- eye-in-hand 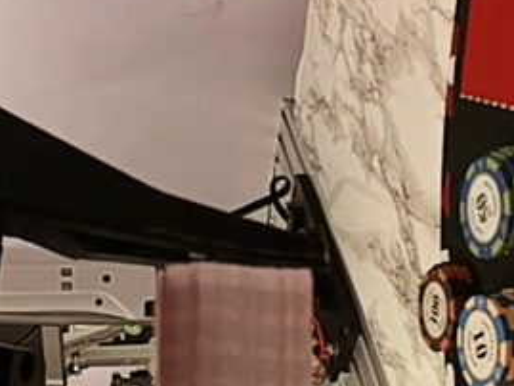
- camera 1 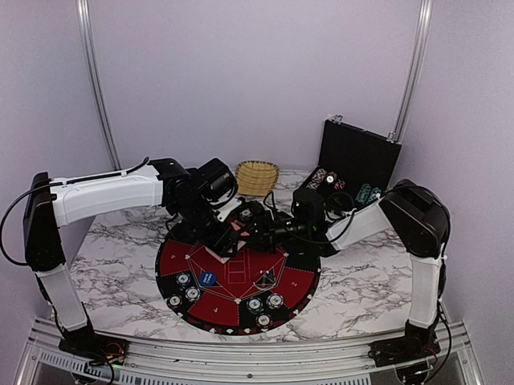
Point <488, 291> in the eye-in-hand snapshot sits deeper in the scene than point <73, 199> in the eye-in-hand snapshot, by 15.9 cm.
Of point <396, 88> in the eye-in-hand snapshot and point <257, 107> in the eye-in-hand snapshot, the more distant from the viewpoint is point <257, 107> in the eye-in-hand snapshot.
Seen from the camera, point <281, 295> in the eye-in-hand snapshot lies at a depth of 7.5 cm.
